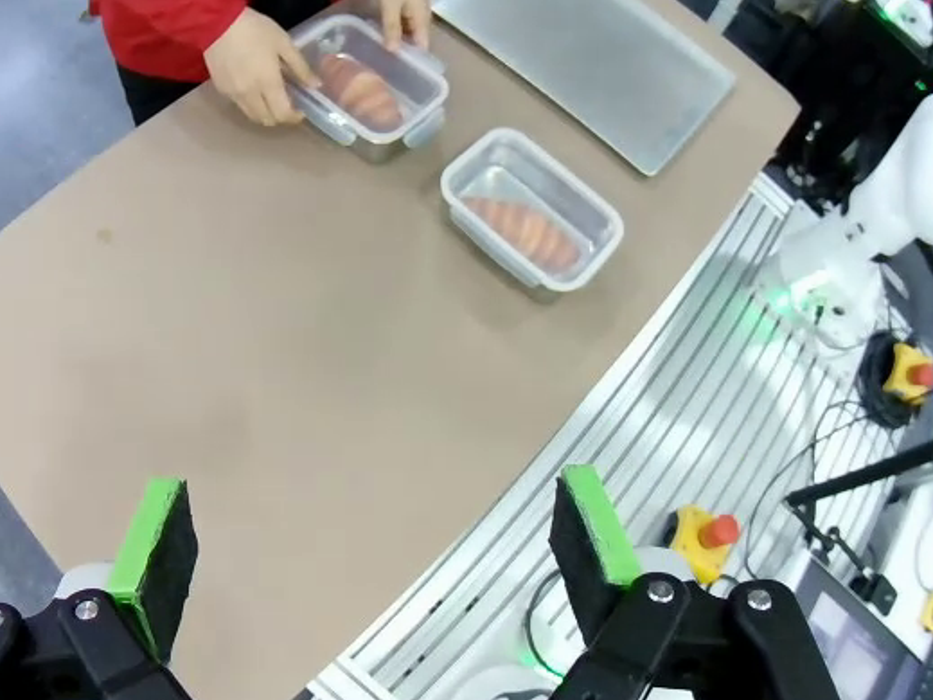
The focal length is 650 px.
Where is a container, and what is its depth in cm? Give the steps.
Location: (504, 180)
Edge pixels: (460, 156), (597, 270)
Apparent size = sqrt((597 - 460)^2 + (270 - 156)^2) = 178 px
Real size: about 19.5 cm
Distance from the camera = focal length * real size / apparent size = 650 * 19.5 / 178 = 71.2 cm
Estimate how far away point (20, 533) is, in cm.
137.7
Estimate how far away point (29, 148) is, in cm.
178.8
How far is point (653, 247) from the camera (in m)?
0.75
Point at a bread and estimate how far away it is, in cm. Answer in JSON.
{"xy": [351, 83], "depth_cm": 75.0}
